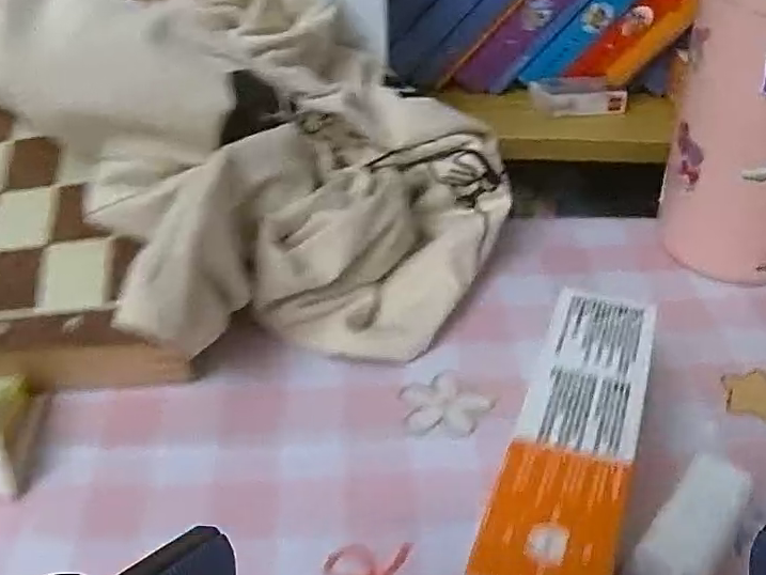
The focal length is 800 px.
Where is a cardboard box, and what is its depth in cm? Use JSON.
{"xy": [543, 563], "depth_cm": 21.6}
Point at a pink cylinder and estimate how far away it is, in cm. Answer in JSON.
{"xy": [756, 110], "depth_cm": 36.5}
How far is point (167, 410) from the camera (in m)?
0.324
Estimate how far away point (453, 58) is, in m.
0.491
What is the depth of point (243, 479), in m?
0.300
